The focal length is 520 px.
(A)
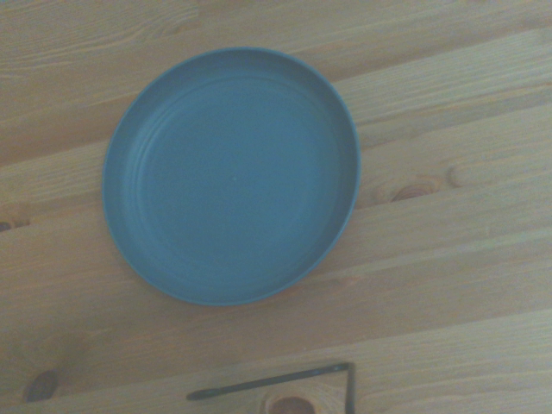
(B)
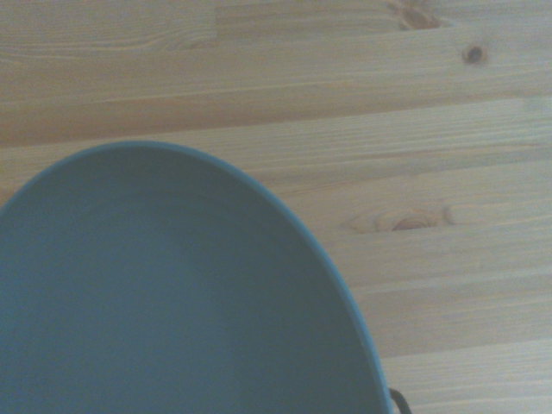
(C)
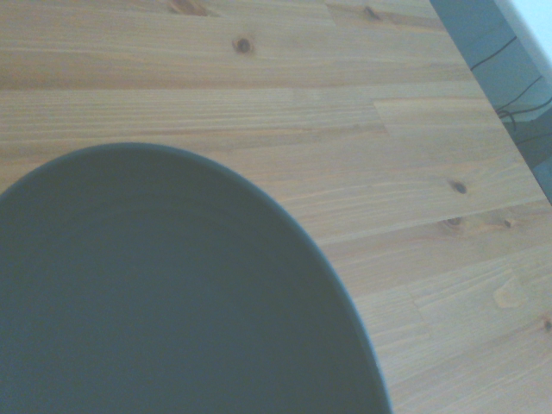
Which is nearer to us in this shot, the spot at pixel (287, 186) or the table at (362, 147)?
spot at pixel (287, 186)
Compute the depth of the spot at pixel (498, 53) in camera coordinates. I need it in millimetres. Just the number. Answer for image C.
1060
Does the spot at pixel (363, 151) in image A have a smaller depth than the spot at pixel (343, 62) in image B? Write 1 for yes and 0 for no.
1
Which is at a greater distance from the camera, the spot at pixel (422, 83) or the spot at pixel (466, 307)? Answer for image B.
spot at pixel (422, 83)
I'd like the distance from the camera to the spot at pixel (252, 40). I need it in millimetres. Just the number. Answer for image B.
465
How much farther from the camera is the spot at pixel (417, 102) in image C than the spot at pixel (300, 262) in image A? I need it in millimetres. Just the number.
190
